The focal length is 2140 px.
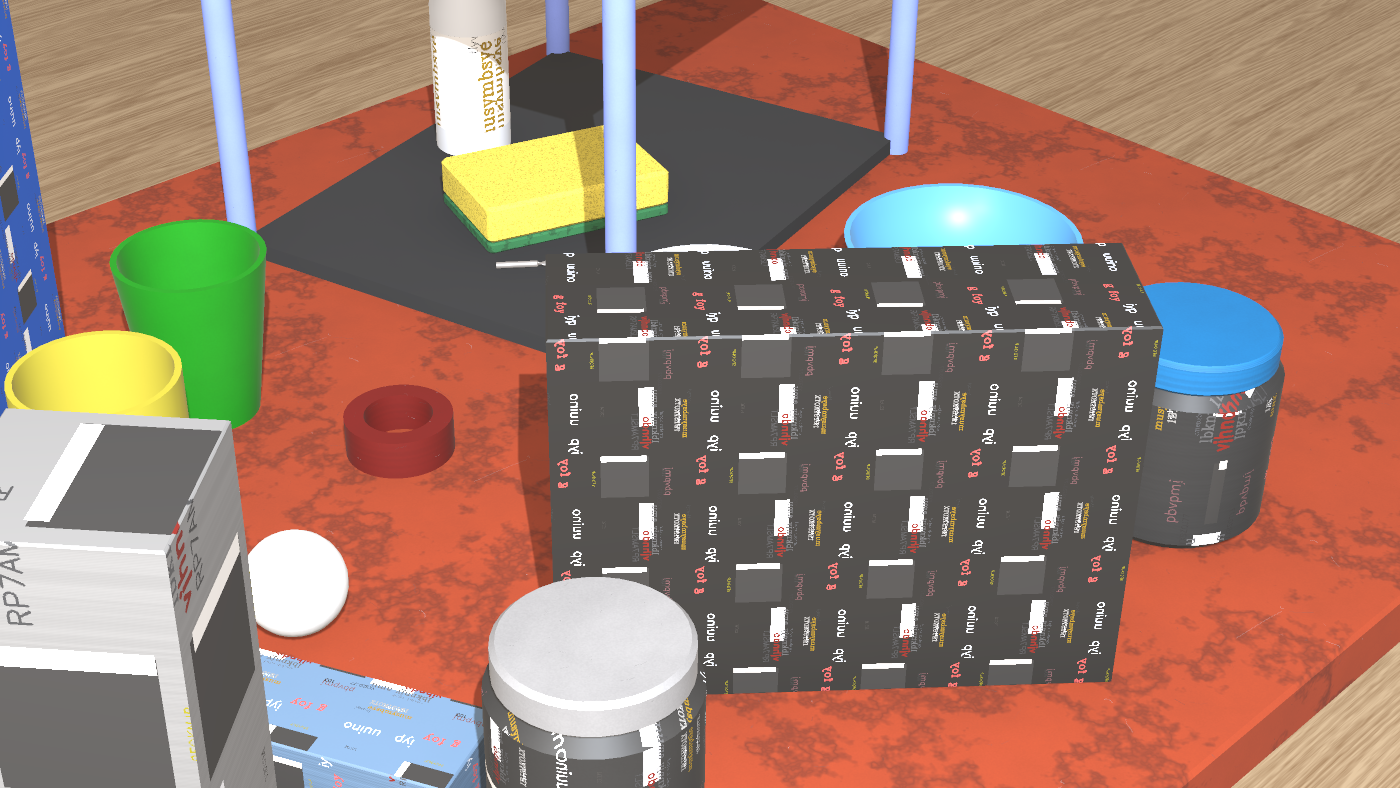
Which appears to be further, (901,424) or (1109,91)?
(1109,91)

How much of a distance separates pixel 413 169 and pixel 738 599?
18.98 inches

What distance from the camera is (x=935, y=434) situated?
2.602 feet

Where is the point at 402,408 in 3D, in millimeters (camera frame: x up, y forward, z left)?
(-7, 1008, 140)

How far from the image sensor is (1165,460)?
2.991ft

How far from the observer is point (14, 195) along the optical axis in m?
0.971

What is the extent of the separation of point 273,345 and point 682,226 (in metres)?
0.235

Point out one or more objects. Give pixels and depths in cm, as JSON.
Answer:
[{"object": "jar", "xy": [594, 690], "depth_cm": 68.8}]

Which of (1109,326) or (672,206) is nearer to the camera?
(1109,326)

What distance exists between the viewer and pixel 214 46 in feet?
3.561

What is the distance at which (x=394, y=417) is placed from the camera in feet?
3.313

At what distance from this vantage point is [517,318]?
1085 mm

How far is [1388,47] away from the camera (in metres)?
3.530

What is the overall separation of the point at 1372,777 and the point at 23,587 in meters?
1.688

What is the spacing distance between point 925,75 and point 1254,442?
51.4 cm

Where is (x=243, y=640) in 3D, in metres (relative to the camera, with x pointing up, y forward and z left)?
(-0.078, 0.683, 0.145)

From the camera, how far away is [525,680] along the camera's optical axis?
0.691m

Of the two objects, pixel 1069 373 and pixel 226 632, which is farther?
pixel 1069 373
